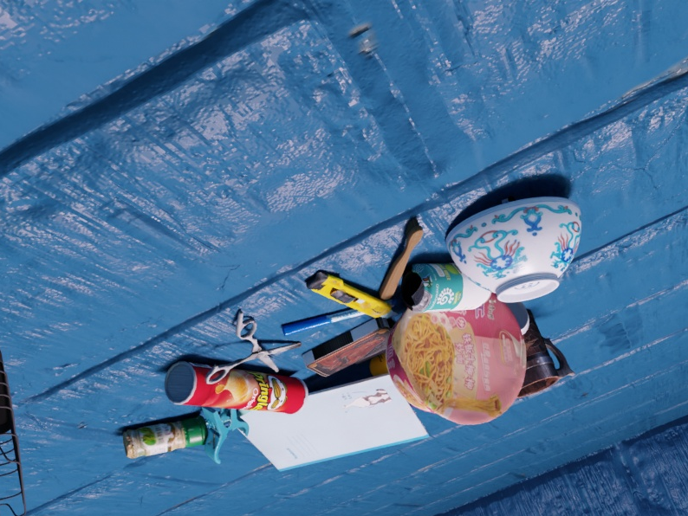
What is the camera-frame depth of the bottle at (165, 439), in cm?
108.4
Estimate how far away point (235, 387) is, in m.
0.971
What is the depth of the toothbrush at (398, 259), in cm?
85.7
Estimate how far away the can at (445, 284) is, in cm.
90.4
